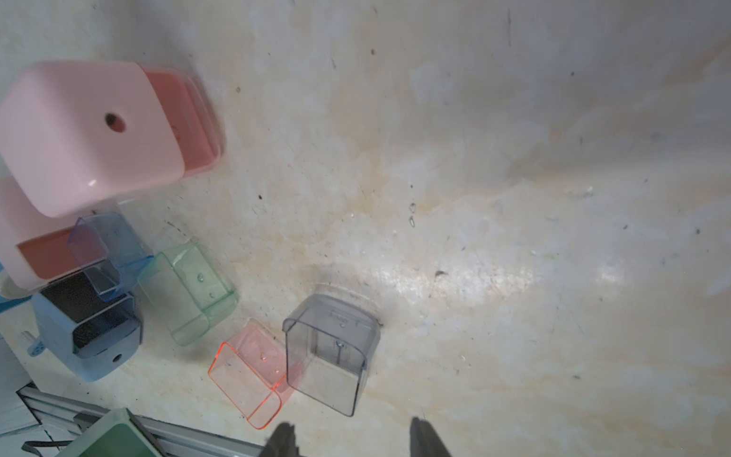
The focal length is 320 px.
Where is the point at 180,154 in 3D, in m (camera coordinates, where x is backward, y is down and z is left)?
(-0.168, -0.036, 0.098)

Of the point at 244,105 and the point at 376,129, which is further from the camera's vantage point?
the point at 244,105

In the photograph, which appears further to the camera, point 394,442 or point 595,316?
point 394,442

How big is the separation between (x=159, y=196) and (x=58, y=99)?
11.5cm

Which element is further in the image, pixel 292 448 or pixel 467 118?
pixel 467 118

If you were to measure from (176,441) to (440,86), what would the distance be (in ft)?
1.522

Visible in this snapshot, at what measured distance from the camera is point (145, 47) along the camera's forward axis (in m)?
0.194

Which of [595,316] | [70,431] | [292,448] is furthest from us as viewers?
[70,431]

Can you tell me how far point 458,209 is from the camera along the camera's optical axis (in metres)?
0.156

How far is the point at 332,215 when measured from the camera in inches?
7.26

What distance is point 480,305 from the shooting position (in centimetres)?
16.9

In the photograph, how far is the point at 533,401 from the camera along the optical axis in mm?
177

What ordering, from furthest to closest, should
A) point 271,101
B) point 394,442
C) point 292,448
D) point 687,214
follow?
point 394,442
point 271,101
point 687,214
point 292,448

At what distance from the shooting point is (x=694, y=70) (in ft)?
0.369

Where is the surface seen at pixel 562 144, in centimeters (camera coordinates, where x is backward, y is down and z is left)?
(-13.2, -3.1, -7.9)

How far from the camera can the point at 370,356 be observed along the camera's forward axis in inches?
7.02

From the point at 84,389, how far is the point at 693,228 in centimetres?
66.0

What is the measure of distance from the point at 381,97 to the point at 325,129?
0.112ft

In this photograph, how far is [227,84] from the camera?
0.181 metres

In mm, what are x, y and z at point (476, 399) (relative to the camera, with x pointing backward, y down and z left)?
(-192, 98, -68)

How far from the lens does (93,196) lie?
0.465 ft

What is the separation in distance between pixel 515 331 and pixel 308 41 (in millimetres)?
171

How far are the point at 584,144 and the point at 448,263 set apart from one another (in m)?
0.074
